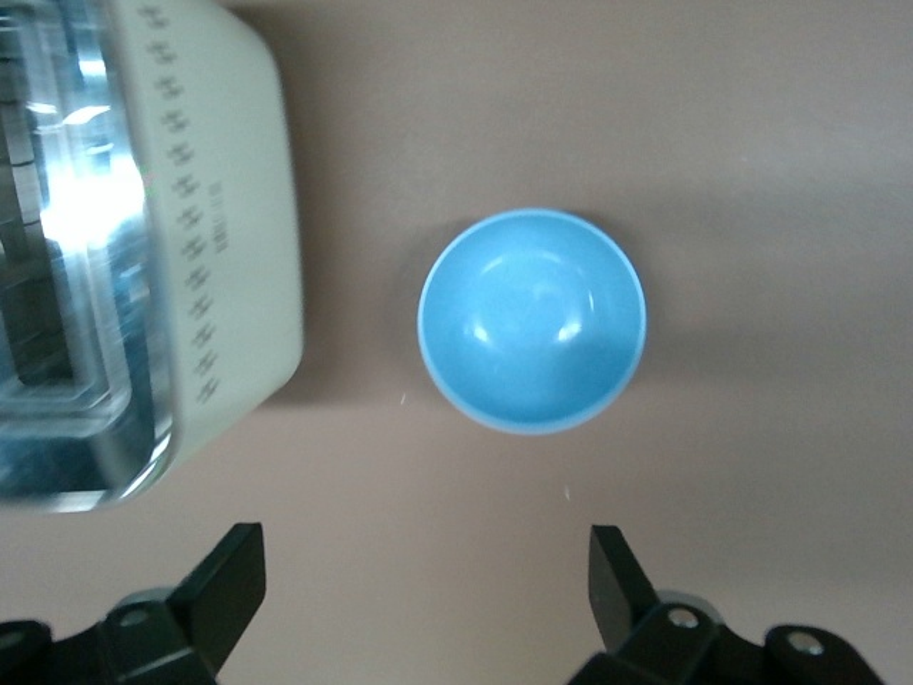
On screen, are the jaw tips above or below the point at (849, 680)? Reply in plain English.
The jaw tips appear above the point at (849, 680) in the image.

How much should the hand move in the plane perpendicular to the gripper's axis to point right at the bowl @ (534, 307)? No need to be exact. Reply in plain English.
Just 2 inches to the right and 3 inches up.

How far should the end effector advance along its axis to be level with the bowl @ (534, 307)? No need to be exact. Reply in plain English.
8 inches forward.

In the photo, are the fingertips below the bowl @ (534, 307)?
Yes.

